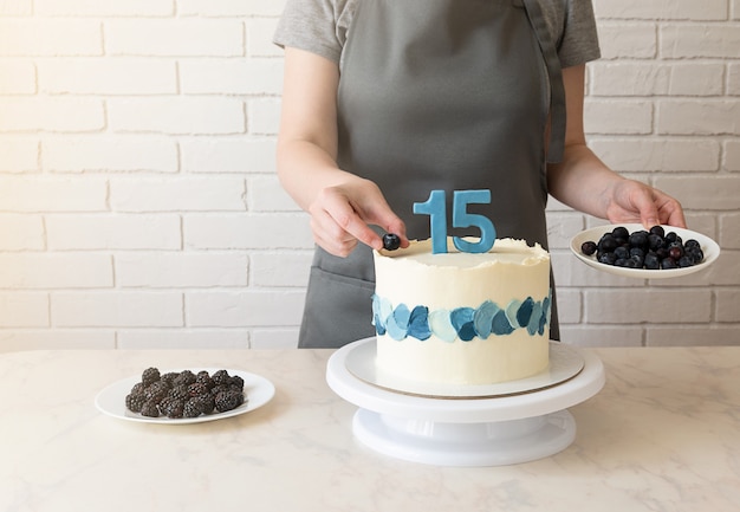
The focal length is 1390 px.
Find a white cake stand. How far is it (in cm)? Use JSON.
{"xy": [463, 419], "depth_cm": 129.9}
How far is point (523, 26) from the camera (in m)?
1.900
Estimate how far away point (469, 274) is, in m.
1.365
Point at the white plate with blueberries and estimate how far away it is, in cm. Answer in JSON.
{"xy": [644, 251], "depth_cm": 156.0}
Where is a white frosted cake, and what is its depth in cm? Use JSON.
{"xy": [462, 313], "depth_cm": 136.9}
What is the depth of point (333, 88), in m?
1.897
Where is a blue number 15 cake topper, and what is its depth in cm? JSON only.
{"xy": [458, 220], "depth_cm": 146.5}
